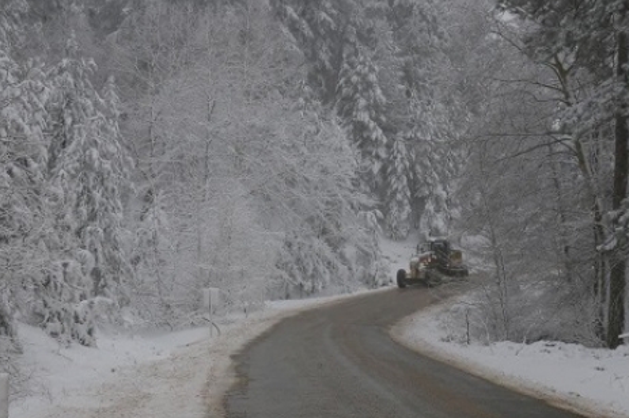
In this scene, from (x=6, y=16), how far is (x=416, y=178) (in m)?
34.4

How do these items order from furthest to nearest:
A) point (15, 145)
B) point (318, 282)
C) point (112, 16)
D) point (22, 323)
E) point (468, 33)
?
point (112, 16)
point (318, 282)
point (468, 33)
point (22, 323)
point (15, 145)

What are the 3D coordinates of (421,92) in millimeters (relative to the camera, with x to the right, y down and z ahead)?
(9192, -9938, 60366)

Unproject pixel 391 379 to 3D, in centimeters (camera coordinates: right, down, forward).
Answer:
(132, 291, 1202)

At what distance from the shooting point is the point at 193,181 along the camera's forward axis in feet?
98.0

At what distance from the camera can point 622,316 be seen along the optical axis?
14.2 meters

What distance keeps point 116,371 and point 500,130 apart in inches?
405

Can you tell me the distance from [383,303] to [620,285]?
18188 mm

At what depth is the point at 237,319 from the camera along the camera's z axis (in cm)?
2625

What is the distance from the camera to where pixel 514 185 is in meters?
18.4

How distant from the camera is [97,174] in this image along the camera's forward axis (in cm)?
2000

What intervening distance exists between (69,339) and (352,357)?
584cm

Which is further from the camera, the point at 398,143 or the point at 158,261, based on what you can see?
the point at 398,143

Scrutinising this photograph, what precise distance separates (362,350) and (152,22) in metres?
27.2

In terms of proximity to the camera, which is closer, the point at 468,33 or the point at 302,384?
the point at 302,384

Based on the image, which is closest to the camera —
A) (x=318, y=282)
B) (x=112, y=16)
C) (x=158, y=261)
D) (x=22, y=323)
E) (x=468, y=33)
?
(x=22, y=323)

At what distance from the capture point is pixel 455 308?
73.0ft

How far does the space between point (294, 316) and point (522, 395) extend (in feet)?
54.1

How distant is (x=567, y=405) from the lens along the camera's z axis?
9.86 meters

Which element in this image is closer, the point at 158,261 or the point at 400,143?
the point at 158,261

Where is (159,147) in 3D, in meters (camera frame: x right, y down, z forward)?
(-7.02, -2.81, 32.43)

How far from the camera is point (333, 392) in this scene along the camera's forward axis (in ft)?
35.1

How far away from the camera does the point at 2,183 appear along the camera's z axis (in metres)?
9.81
